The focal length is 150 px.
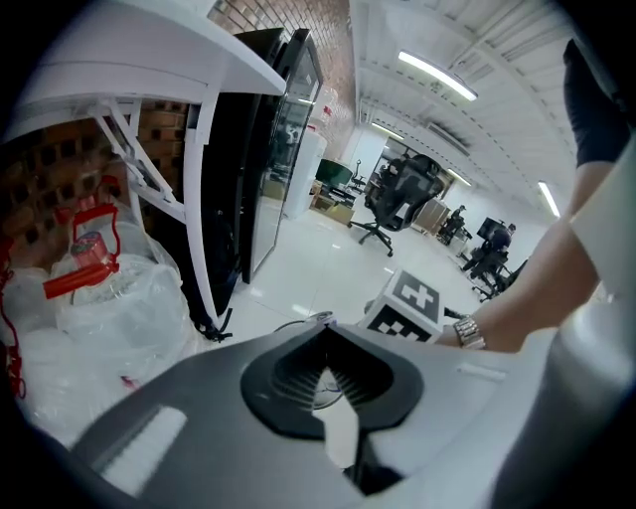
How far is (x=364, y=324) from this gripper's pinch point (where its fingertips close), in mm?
42

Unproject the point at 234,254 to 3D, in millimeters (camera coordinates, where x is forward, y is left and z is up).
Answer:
(571, 364, -15)

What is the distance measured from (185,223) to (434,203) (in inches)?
183.39

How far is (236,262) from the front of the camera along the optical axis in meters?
0.588

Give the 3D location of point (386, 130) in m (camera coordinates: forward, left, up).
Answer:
(3.842, -2.064, 3.889)

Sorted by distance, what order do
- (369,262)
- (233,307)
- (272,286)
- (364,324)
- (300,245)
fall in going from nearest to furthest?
(364,324) < (233,307) < (272,286) < (300,245) < (369,262)

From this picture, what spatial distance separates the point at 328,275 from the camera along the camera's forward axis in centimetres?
101.0

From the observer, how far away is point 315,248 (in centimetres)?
122.9

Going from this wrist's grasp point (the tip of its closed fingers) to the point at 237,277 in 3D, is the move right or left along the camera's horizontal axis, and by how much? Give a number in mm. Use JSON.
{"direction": "left", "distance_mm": 374}

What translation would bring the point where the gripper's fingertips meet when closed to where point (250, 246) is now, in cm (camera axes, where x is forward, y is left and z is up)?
(46.6, 29.6, 7.5)

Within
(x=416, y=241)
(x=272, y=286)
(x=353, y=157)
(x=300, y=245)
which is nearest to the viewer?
(x=272, y=286)

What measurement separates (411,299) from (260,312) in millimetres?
664

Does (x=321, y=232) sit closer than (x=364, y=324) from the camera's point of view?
No

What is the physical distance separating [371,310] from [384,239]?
1.750 metres

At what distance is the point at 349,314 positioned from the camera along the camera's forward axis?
31.60 inches

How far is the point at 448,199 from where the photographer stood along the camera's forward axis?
4141mm

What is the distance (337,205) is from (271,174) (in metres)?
1.429

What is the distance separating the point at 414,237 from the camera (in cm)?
306.7

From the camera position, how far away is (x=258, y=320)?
0.594 metres

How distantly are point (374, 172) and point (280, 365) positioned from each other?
557.6 centimetres

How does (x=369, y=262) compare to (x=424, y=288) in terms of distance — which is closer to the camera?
(x=424, y=288)

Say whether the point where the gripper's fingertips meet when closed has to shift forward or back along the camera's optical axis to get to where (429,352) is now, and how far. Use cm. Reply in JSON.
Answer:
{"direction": "back", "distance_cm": 5.7}

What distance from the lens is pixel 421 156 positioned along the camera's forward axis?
3.420 feet

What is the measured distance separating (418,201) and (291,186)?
1.217 meters

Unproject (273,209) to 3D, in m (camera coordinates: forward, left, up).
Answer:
(0.697, 0.234, 0.206)

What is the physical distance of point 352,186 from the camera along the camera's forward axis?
4857mm

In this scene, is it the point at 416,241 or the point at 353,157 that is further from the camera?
the point at 353,157
